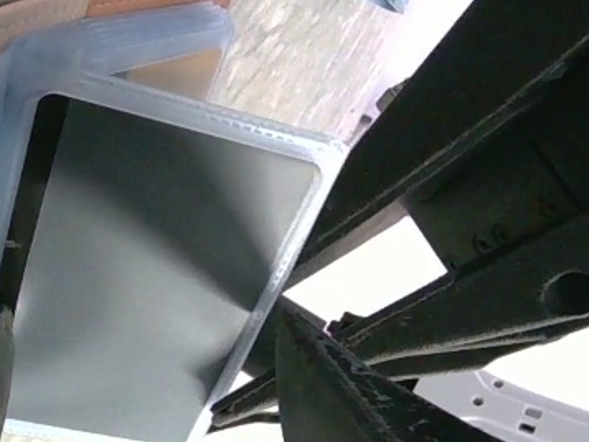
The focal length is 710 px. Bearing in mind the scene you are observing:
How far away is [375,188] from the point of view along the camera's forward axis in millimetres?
154

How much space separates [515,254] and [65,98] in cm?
8.9

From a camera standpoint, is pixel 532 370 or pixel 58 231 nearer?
pixel 58 231

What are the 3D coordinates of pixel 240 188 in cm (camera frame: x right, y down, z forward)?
(-1.1, -0.6, 13.9)

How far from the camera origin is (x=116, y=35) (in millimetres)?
141

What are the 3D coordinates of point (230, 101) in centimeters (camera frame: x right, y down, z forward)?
(-2.5, -4.5, 27.0)

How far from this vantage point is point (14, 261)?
13.7 cm

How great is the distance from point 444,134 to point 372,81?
46.4 centimetres

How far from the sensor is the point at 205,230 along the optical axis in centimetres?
14.2

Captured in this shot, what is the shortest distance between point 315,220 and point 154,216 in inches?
1.46

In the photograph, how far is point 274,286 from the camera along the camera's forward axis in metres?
0.15

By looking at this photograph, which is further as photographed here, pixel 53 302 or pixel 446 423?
pixel 53 302

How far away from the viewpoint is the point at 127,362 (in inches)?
6.18

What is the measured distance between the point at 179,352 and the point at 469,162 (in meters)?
0.08

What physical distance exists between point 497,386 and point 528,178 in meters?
0.31

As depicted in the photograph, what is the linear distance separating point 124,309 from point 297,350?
45 millimetres

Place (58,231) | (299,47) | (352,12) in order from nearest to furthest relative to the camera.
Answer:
1. (58,231)
2. (299,47)
3. (352,12)

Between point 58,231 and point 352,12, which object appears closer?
point 58,231

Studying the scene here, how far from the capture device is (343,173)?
155 millimetres

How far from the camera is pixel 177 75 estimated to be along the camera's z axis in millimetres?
163

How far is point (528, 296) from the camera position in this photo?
0.467ft

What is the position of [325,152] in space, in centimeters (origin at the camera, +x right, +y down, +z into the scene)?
(0.5, -1.3, 14.0)

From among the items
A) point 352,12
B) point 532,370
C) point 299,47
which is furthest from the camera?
point 532,370
